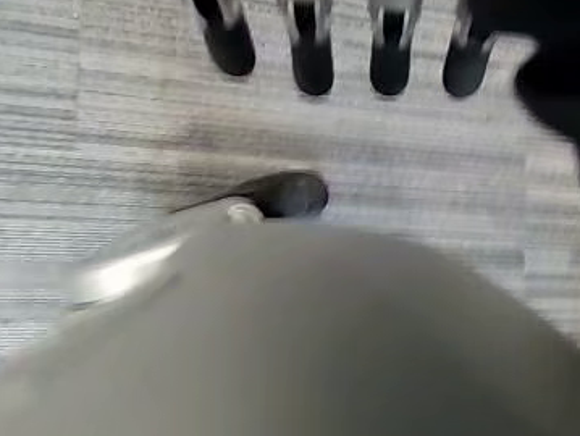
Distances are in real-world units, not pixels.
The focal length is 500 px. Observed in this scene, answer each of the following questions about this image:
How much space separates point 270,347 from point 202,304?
27 millimetres

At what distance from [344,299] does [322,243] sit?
0.095ft

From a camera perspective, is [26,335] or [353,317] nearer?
[353,317]

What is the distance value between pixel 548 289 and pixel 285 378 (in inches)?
25.82

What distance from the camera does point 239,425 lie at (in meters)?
0.099

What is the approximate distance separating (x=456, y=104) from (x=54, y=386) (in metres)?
0.621

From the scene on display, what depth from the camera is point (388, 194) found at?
0.626m

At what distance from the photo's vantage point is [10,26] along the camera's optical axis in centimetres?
57.7

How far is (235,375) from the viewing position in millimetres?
110

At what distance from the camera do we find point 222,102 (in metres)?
0.603

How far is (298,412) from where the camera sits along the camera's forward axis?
9.8 centimetres

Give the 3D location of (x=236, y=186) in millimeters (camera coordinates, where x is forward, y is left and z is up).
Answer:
(595, 59, 35)

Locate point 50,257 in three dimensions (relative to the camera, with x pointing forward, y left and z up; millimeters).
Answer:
(568, 243, -42)

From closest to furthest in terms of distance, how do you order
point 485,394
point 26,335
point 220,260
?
point 485,394
point 220,260
point 26,335

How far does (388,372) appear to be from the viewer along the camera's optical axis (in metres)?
0.102

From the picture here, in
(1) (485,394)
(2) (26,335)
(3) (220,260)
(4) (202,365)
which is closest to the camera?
(1) (485,394)

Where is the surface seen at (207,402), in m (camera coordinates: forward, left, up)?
(0.107, 0.017, -0.038)

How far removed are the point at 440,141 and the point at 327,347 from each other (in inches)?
22.77

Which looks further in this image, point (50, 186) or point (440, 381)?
point (50, 186)

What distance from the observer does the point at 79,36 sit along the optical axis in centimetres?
58.7

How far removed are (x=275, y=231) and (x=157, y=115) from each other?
46.8cm

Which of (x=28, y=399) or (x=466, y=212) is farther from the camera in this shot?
(x=466, y=212)

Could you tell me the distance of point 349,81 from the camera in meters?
0.628
